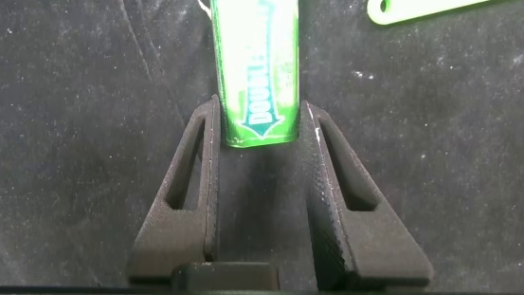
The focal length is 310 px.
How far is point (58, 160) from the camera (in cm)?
12.7
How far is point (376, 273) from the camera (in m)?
0.068
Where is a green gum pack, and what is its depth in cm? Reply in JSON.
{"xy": [253, 48], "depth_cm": 10.8}
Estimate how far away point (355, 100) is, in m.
0.136
